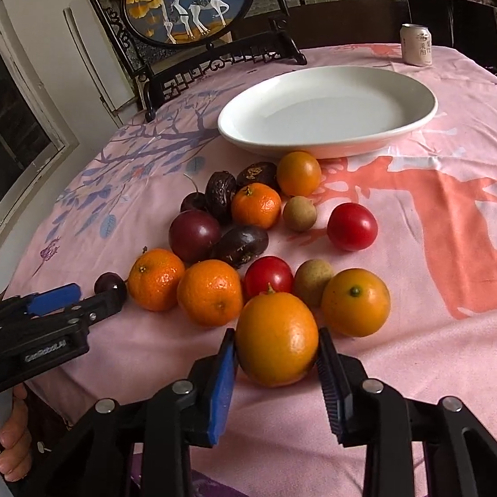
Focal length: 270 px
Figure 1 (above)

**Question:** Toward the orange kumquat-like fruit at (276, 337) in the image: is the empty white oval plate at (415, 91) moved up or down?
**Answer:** Down.

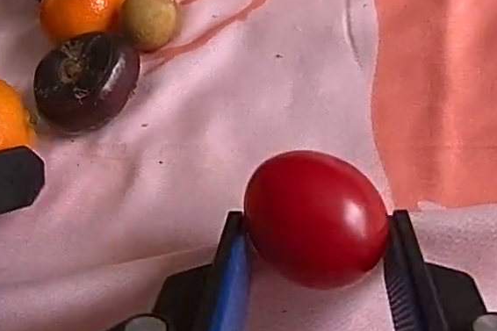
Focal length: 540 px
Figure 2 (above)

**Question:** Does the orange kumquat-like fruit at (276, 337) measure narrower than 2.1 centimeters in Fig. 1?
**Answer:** No.

